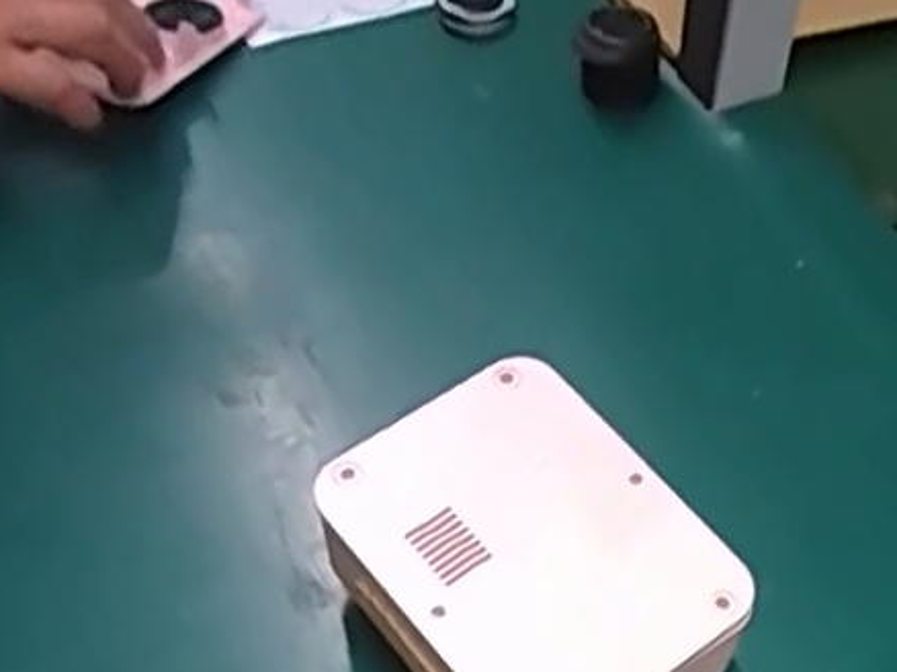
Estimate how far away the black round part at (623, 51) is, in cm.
65.8
